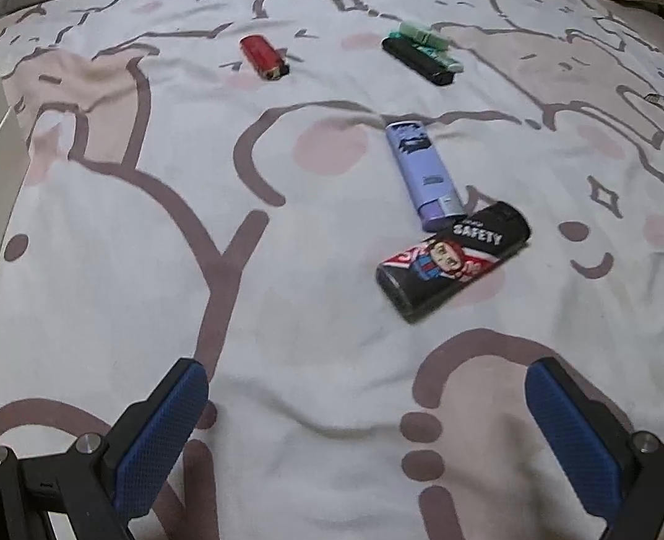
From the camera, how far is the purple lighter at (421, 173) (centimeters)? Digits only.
18.7

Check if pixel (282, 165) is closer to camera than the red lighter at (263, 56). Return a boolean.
True

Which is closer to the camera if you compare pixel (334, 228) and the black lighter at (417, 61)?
pixel (334, 228)

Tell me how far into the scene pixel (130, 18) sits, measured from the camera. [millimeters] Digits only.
344

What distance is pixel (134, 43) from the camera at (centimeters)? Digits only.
30.8

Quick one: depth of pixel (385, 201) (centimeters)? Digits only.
18.5

